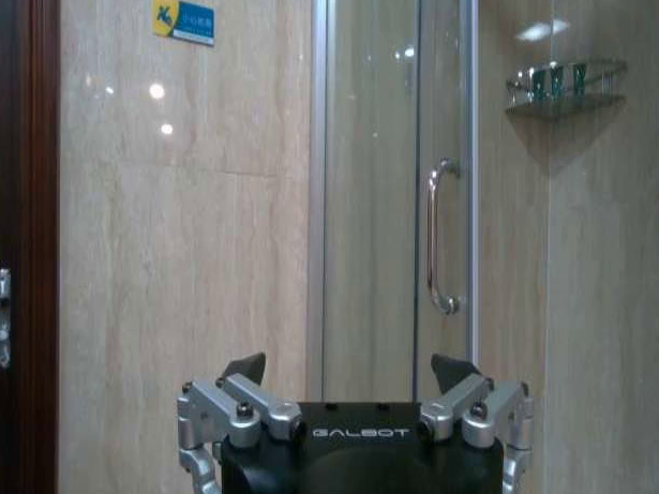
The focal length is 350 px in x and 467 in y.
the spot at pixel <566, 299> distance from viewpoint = 1149 mm
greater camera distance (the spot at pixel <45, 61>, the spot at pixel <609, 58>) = the spot at pixel <609, 58>
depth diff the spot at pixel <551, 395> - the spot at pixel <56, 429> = 524 mm
